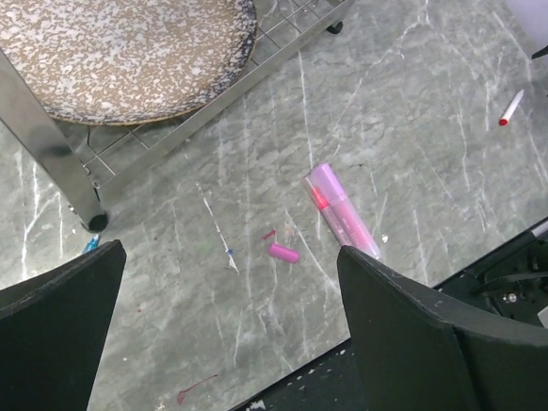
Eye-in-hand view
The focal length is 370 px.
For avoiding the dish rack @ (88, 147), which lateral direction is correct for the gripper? right
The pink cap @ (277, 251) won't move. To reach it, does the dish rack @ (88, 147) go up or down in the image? down
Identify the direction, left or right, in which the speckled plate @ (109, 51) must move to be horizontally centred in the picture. right
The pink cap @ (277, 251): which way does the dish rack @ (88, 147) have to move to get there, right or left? right
